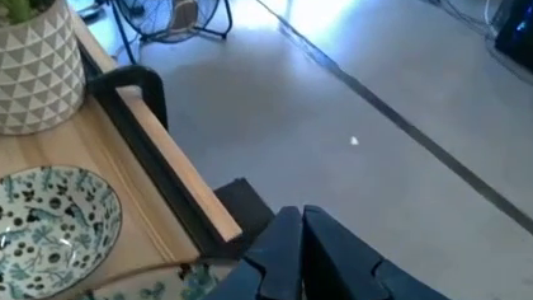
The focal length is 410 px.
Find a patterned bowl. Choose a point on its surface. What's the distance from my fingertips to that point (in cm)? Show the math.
Where the fingertips would meet: pixel (305, 222), depth ≈ 10.9 cm
Patterned bowl: pixel (33, 229), depth ≈ 34.2 cm
Forward = object depth − fingertip depth = 34.2 − 10.9 = 23.3 cm
Right of the fingertips ≈ -20.5 cm
Down from the fingertips ≈ 4.6 cm
Total distance = √(forward² + right² + down²) = √(23.3² + (-20.5)² + 4.6²) = 31.4 cm
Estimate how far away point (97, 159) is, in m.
0.419
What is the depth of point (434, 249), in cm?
137.2
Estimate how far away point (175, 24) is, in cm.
199.9
